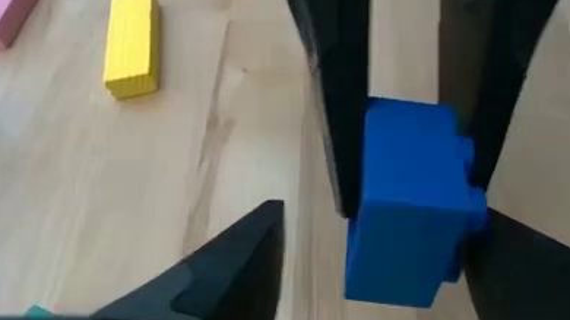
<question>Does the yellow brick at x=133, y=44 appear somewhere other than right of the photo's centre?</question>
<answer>yes</answer>
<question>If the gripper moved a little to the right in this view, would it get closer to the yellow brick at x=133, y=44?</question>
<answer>no</answer>
